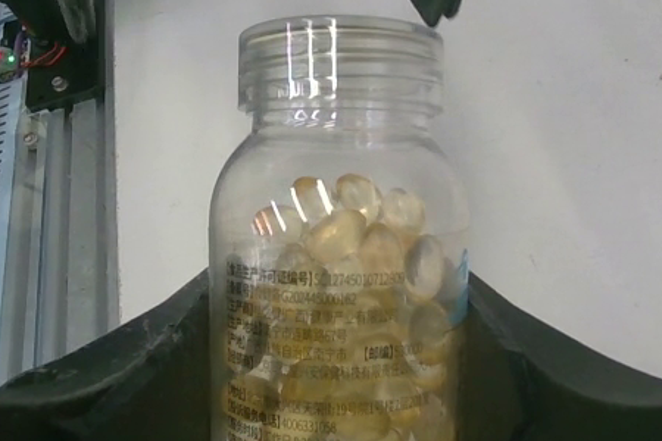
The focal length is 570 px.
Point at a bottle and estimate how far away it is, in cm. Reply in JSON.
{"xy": [337, 222], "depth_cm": 9.3}
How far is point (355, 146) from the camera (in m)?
0.097
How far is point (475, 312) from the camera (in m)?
0.107
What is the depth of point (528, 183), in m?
0.383
